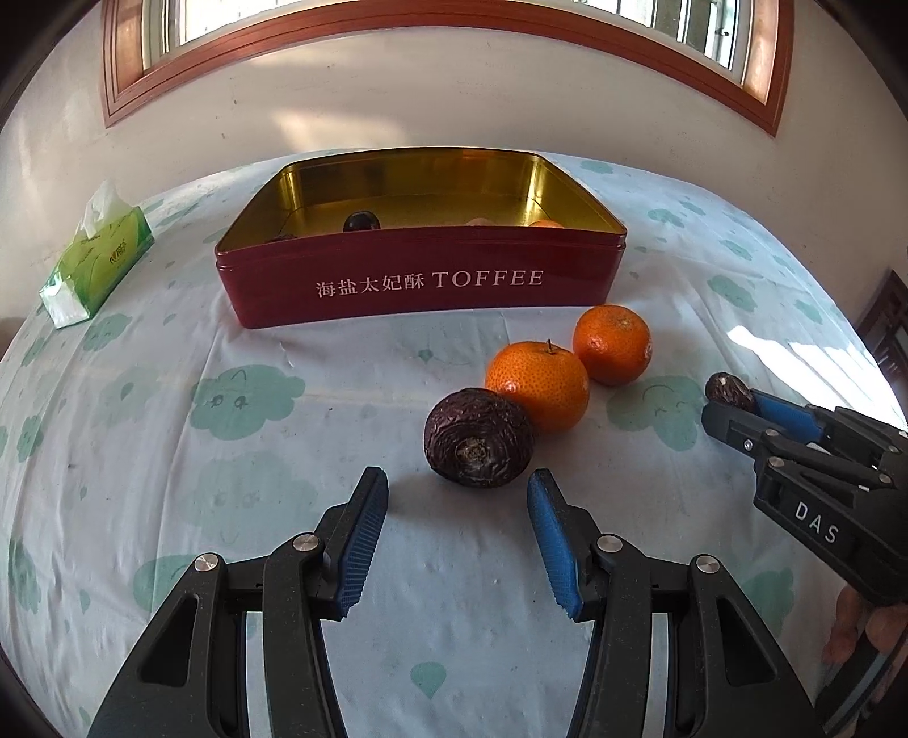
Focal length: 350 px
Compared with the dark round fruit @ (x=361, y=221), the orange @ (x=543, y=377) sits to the right in the photo.
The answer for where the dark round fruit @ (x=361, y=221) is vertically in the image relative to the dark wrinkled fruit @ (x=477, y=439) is up.
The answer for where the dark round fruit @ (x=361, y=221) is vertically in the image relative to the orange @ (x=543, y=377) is up.
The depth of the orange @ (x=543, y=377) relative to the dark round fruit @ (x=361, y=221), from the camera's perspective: closer.
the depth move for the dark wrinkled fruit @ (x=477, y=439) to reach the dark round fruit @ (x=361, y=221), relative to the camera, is farther
